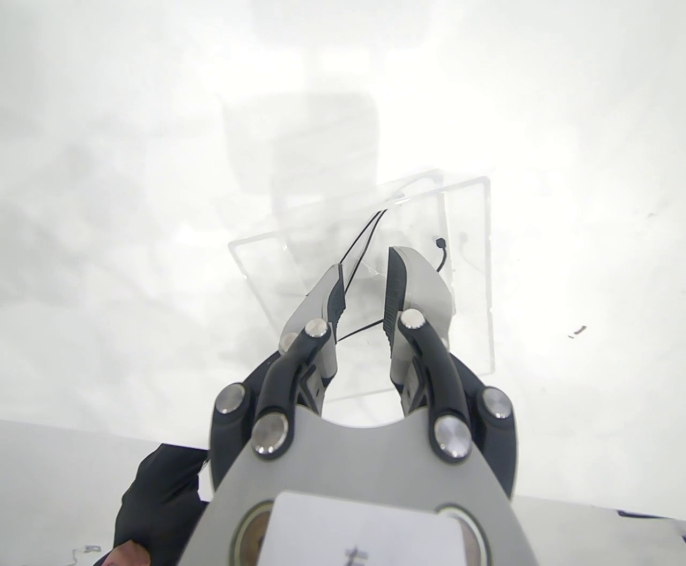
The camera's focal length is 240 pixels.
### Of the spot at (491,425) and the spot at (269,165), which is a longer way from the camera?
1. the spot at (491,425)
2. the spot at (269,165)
2. the spot at (269,165)

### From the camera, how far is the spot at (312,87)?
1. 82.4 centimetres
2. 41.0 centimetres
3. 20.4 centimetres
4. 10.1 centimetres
4. 10.1 centimetres

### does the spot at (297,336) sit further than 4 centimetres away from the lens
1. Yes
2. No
1. Yes

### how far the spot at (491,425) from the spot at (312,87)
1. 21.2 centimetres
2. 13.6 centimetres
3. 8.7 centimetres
2. 13.6 centimetres

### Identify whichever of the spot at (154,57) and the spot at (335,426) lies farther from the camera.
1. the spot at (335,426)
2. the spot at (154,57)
2. the spot at (154,57)

